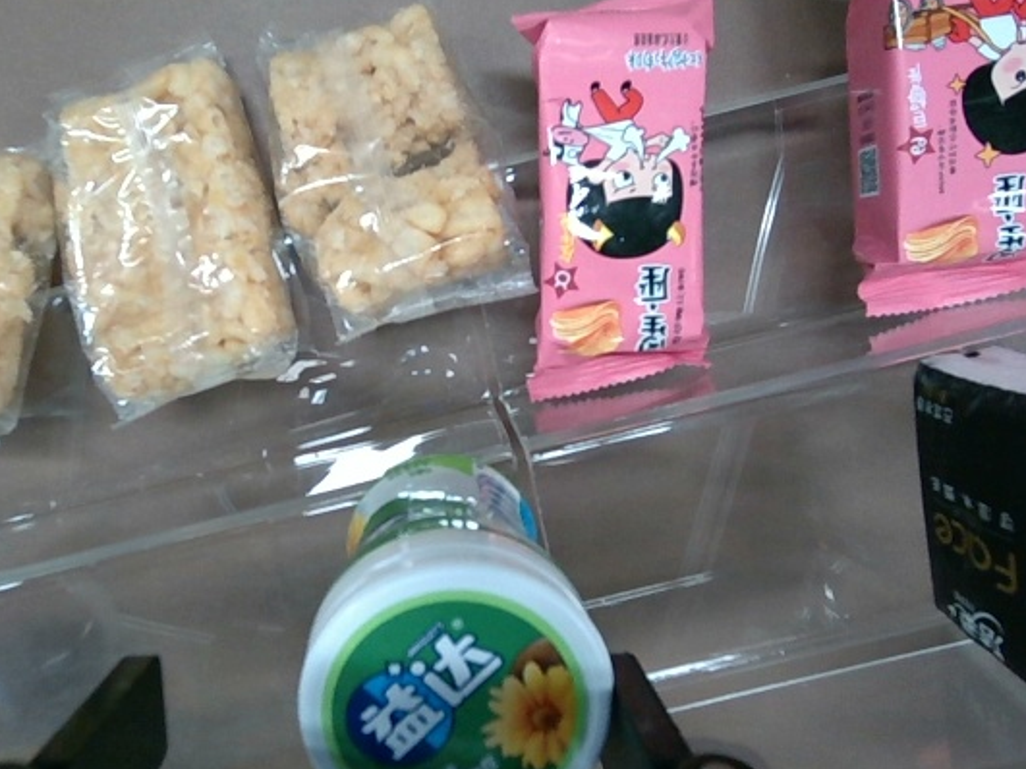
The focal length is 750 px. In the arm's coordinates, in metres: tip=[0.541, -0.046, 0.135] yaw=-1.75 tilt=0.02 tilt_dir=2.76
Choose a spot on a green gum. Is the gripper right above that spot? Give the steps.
Green gum: pixel (456, 681)
Going straight down, the gripper lands at: (387, 662)
Gap right in the image ≈ 0.014 m
Gap up in the image ≈ 0.010 m (measured parallel to the ground, though from here the point appears below the landing spot)
Image right, in the arm's axes = (cos(yaw), sin(yaw)) = (cos(-1.75), sin(-1.75)) = (-0.178, -0.984)
Image up, in the arm's axes = (-sin(yaw), cos(yaw)) = (0.984, -0.178)
Move = gap right × image right + gap up × image up = 0.014 × (-0.178, -0.984) + 0.010 × (0.984, -0.178) = (0.007, -0.016) m
New position = tip + move = (0.541, -0.046) + (0.007, -0.016) = (0.548, -0.062) m
Distance to move = √(0.007² + (-0.016)²) = 0.017 m
Lined up (within 0.02 m)? 0.017 < 0.02, so yes
